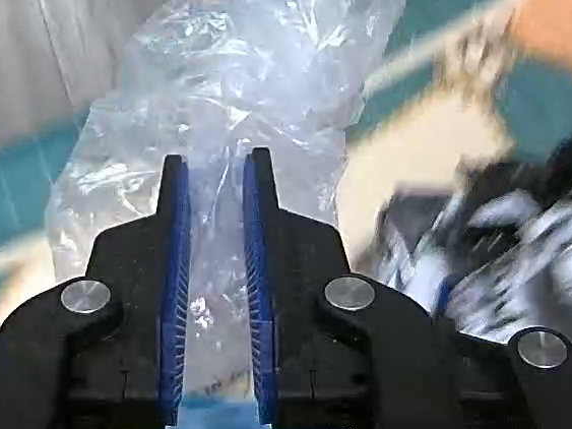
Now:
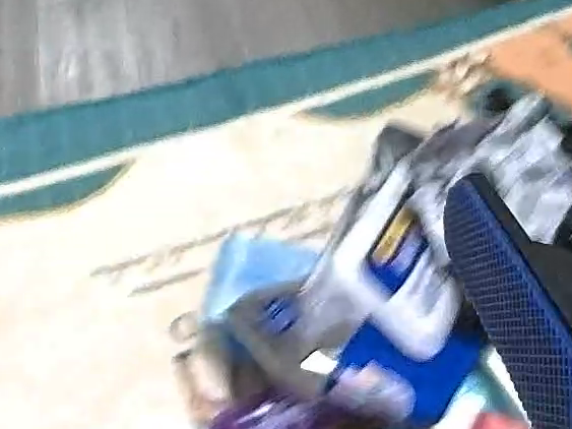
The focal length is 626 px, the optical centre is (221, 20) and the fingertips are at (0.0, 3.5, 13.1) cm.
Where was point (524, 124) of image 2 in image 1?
out of view
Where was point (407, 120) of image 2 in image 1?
[422, 176]
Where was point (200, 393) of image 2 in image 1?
out of view
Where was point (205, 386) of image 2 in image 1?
out of view
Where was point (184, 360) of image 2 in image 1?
out of view
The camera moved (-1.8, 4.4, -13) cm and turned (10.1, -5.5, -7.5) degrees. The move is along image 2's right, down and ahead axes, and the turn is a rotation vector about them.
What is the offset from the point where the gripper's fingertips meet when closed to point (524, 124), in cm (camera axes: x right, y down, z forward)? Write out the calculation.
Same point in image 1: out of view, so can't triangulate
Estimated depth: about 24.8 cm
Right of the camera: about 13.2 cm
Down from the camera: about 4.6 cm
Offset = (right, down, depth) - fingertips = (13.2, 4.6, 24.8) - (0.0, 3.5, 13.1) = (13.2, 1.1, 11.7) cm
Is that point where the fingertips would close? no
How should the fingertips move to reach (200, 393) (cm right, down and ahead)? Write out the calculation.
Same point in image 1: out of view, so can't triangulate
Estimated depth: about 25.2 cm
Right of the camera: about -1.0 cm
Down from the camera: about 17.2 cm
Offset = (right, down, depth) - fingertips = (-1.0, 17.2, 25.2) - (0.0, 3.5, 13.1) = (-1.0, 13.7, 12.1) cm
Is that point where the fingertips would close? no
